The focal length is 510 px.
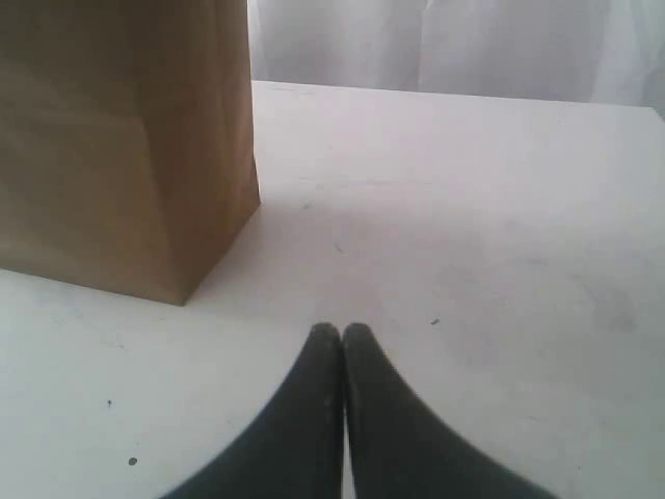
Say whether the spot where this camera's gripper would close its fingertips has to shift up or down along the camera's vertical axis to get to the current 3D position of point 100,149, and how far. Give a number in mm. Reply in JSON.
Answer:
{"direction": "up", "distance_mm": 78}

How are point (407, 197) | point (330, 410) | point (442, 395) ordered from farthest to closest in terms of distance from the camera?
point (407, 197), point (442, 395), point (330, 410)

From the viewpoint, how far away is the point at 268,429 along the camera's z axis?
0.248ft

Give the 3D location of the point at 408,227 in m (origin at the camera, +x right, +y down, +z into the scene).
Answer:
(0.068, 0.000, 0.447)

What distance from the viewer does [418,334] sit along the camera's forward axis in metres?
0.344

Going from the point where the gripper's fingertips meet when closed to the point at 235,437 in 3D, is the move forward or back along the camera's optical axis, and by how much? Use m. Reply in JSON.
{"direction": "forward", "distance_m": 0.160}

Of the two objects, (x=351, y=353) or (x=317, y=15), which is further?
(x=317, y=15)

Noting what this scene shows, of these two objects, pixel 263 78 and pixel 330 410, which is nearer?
pixel 330 410

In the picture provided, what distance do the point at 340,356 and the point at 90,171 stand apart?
0.837 ft

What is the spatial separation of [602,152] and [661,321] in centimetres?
27.1

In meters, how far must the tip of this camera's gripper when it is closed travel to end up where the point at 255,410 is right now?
0.193

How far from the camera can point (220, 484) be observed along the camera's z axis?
0.202 ft

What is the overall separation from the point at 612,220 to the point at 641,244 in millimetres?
36

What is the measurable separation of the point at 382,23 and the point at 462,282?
48.9 cm

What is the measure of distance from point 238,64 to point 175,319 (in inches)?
7.06

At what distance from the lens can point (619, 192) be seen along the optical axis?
50.0cm

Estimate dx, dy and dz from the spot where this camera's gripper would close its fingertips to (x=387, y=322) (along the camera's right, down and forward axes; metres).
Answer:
(0.037, 0.032, 0.231)

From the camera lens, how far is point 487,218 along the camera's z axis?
1.509 ft

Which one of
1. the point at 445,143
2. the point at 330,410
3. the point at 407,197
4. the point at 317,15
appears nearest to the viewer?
the point at 330,410

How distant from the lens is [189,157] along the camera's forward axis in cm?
32.6

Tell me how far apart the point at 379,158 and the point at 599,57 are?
15.61 inches

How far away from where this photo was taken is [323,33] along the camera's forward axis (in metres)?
0.767

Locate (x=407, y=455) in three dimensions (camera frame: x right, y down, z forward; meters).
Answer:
(0.010, 0.030, 0.067)

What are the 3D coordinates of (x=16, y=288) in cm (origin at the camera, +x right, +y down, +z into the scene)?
(-22.7, 4.4, 37.3)

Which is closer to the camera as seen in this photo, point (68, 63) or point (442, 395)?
point (68, 63)

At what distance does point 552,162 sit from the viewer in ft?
1.805

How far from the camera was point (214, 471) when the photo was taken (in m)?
0.065
